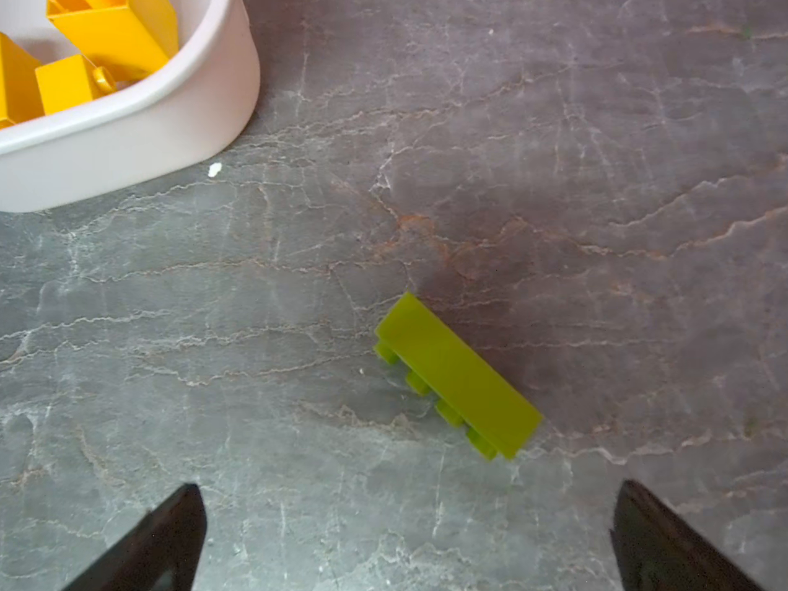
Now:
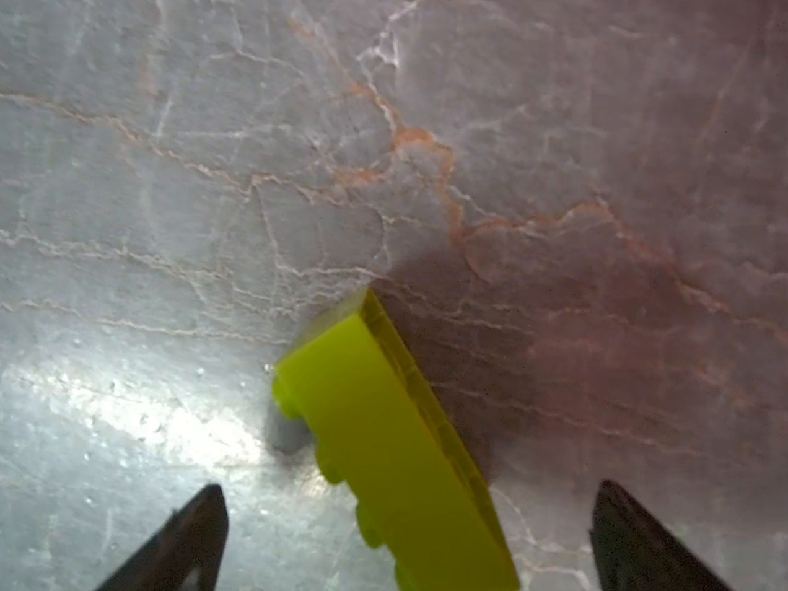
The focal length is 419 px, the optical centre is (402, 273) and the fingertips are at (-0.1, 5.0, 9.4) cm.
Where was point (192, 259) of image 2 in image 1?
[305, 320]
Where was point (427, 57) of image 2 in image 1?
[404, 179]
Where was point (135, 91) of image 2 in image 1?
[260, 242]
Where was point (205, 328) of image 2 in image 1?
[320, 358]
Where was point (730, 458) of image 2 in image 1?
[659, 337]
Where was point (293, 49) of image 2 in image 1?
[336, 197]
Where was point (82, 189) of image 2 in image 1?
[239, 301]
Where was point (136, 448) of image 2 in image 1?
[292, 451]
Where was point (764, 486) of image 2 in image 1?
[688, 348]
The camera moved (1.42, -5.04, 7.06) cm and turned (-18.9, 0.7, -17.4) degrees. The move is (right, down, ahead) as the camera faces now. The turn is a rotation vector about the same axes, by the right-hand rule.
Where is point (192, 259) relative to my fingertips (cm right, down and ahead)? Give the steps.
Same point in image 1: (305, 320)
Lens distortion: small
With the camera's turn undone = (305, 320) rotated by (18.9, -0.7, 17.4) degrees = (308, 149)
Disparity in x = 308 - 192 = 116 px
Pixels from centre = 308 - 402 = -94 px
Depth = (focal length × move right - pixels from centre × move ahead) / disparity = (419 × 1.42 - (-94) × 7.06) / 116 = (594.98 - (-663.64)) / 116 = 1258.62 / 116 = 10.9 cm
Right of the camera = (x - centre x) × depth / focal length = (192 - 402) × 10.9 / 419 = -5.5 cm
Down from the camera = (y - centre y) × depth / focal length = (259 - 273) × 10.9 / 419 = -0.4 cm
From the fingertips = (right, down, depth) - fingertips = (-5.5, -0.4, 10.9) - (-0.1, 5.0, 9.4) = (-5.4, -5.4, 1.5) cm
Would the fingertips close on that exact spot? no
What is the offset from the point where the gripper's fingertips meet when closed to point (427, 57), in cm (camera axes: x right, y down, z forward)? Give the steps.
Same point in image 1: (404, 179)
Lens distortion: small
With the camera's turn undone = (404, 179) rotated by (18.9, -0.7, 17.4) degrees = (454, 23)
Disparity in y = 23 - 57 = -34 px
Pixels from centre = 23 - 273 = -250 px
Depth = (focal length × move down - pixels from centre × move ahead) / disparity = (419 × (-5.04) - (-250) × 7.06) / (-34) = (-2111.76 - (-1765)) / (-34) = -346.76 / (-34) = 10.2 cm
Right of the camera ≈ 0.6 cm
Down from the camera ≈ -5.0 cm
From the fingertips = (right, down, depth) - fingertips = (0.6, -5.0, 10.2) - (-0.1, 5.0, 9.4) = (0.7, -10.0, 0.8) cm
Would the fingertips close on that exact spot? no
